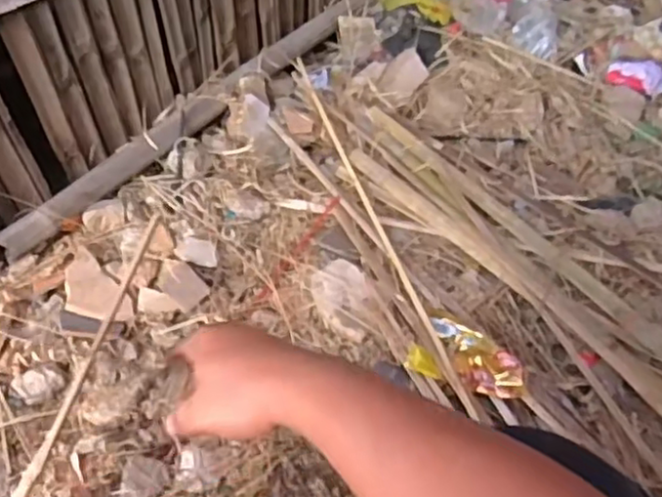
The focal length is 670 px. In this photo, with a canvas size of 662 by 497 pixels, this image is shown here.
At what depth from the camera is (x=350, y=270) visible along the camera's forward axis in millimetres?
955

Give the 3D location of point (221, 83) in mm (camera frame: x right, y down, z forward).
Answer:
(-185, -276, 1097)

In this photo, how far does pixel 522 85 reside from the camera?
1.193 metres

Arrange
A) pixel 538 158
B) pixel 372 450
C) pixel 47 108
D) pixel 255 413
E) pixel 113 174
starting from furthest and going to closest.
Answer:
pixel 538 158 → pixel 113 174 → pixel 47 108 → pixel 255 413 → pixel 372 450

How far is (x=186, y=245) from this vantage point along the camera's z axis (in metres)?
0.932

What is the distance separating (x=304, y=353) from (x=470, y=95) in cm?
86.1

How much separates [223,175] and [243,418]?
2.091 feet

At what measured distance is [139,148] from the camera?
993 mm

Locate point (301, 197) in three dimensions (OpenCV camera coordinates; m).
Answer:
(-0.049, -0.080, 1.044)

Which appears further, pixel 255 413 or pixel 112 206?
pixel 112 206

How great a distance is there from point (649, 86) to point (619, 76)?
0.048 m

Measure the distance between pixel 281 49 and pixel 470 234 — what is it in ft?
1.536

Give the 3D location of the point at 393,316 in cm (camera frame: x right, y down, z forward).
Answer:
(7.8, 8.9, 92.1)

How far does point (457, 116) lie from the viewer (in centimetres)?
117.4

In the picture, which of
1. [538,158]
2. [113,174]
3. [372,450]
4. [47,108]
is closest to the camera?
[372,450]

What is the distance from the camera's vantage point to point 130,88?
3.198ft

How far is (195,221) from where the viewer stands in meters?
0.967

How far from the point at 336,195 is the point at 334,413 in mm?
652

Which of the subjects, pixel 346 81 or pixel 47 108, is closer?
pixel 47 108

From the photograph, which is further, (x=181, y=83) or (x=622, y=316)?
(x=181, y=83)

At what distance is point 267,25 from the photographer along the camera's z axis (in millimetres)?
1156

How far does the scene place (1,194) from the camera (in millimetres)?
875

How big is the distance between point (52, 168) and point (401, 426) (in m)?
0.725
